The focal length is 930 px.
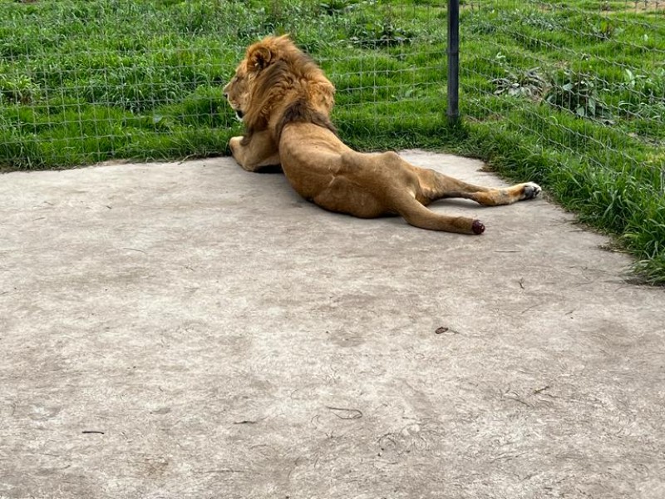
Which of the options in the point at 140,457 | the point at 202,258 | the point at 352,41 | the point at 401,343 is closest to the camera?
the point at 140,457

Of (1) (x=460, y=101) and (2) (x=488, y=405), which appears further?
(1) (x=460, y=101)

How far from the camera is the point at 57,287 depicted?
4.61m

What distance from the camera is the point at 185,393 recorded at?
3576 mm

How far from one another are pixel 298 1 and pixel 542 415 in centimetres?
720

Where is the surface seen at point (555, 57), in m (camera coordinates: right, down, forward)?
(1.81, -1.55, 7.55)

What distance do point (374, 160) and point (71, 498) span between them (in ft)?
9.81

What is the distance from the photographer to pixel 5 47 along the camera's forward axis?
844cm

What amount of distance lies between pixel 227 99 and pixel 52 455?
14.2ft

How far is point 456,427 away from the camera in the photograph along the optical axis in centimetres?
332

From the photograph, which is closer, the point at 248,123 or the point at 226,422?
the point at 226,422

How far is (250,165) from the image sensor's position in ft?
21.7

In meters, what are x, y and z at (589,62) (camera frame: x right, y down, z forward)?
(2.01, -1.46, 7.29)

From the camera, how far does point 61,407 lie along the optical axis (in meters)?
3.49

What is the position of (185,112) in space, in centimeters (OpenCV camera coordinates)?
(-120, -112, 764)

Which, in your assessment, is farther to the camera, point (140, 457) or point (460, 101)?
point (460, 101)

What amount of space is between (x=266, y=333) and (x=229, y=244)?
1233mm

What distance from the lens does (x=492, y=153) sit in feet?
22.6

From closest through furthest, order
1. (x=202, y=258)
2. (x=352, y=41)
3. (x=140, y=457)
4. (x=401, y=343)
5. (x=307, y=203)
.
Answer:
(x=140, y=457) → (x=401, y=343) → (x=202, y=258) → (x=307, y=203) → (x=352, y=41)

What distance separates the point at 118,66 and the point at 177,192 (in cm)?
230

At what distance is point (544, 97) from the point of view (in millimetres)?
7547

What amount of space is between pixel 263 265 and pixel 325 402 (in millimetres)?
1484

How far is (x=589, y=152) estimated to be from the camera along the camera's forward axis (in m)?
6.29
